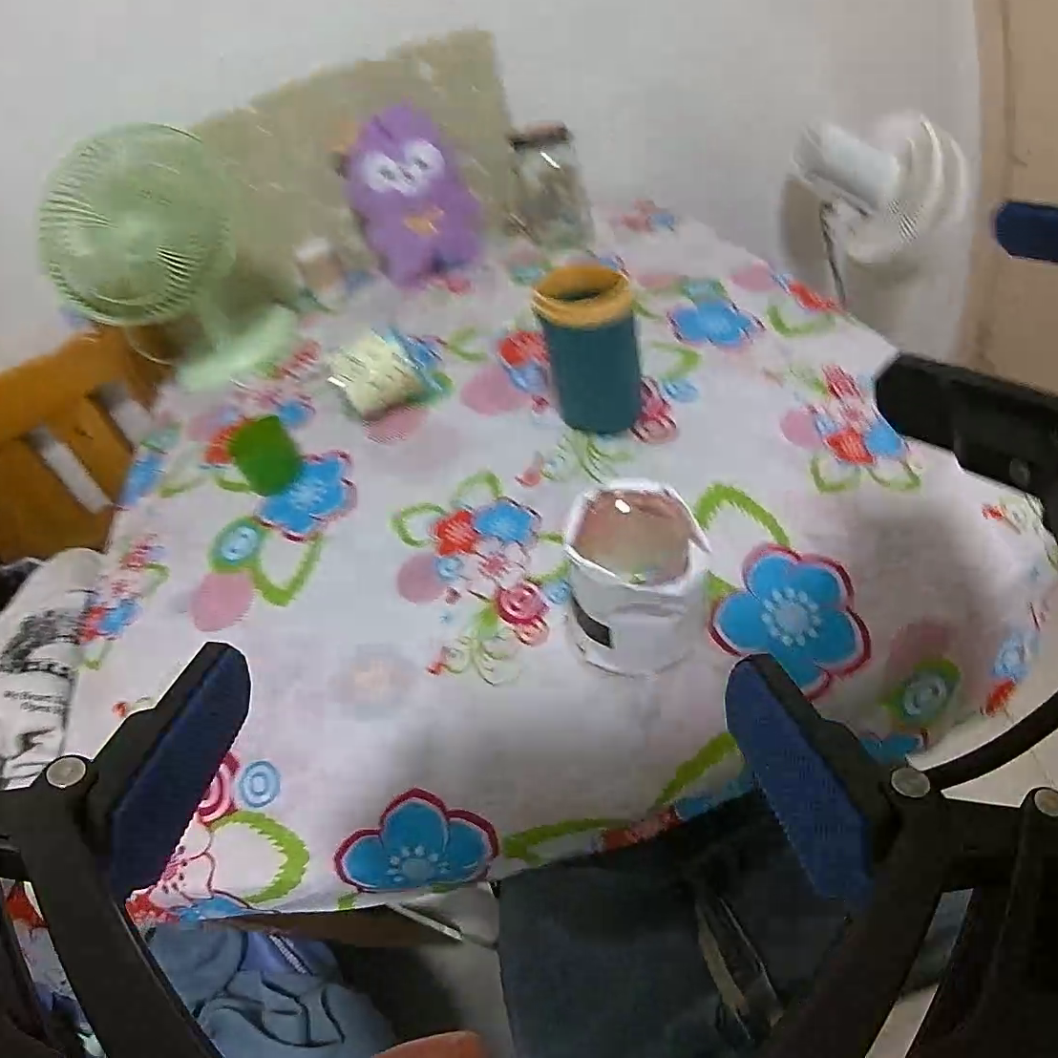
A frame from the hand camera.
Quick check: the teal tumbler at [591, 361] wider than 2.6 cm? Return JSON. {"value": true}
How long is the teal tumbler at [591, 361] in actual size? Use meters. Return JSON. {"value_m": 0.119}
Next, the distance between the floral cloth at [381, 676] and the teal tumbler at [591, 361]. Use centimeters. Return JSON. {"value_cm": 22.6}
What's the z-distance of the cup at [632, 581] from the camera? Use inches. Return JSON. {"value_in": 9.0}
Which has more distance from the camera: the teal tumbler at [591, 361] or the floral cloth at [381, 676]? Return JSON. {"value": "teal tumbler"}
